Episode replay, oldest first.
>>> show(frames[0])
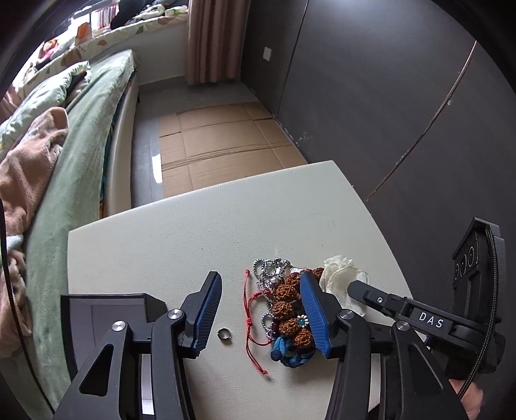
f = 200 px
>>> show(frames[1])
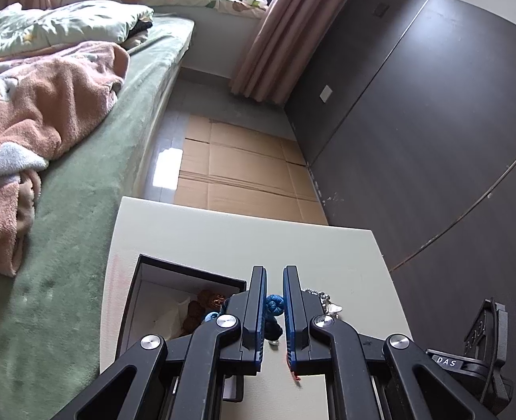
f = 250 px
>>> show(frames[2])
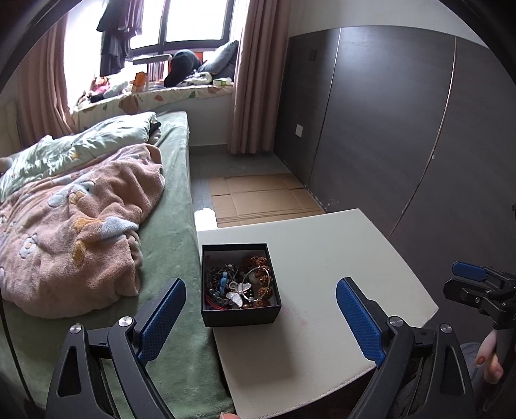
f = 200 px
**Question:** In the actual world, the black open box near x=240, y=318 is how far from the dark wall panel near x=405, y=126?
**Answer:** 89.0 cm.

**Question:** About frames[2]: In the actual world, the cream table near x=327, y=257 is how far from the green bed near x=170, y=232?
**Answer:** 33.4 cm.

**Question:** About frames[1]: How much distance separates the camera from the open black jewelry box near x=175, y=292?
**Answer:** 24.3 cm.

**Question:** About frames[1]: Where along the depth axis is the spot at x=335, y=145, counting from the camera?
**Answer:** 115.7 cm.

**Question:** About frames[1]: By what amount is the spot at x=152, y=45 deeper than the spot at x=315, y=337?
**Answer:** 59.0 cm.

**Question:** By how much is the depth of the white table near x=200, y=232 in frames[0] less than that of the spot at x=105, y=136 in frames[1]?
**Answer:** 11.8 cm.

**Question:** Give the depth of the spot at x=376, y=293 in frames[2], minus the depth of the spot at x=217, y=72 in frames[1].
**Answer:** -119.9 cm.

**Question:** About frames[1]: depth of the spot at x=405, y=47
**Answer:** 74.2 cm.

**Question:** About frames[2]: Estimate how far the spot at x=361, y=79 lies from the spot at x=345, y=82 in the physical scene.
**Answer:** 12.5 cm.

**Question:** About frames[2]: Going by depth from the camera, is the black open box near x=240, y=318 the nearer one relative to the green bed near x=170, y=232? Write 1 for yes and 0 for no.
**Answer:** 1

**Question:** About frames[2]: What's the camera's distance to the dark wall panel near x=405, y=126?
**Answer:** 61.8 cm.

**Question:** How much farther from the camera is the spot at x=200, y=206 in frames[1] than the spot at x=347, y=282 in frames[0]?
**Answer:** 73.0 cm.

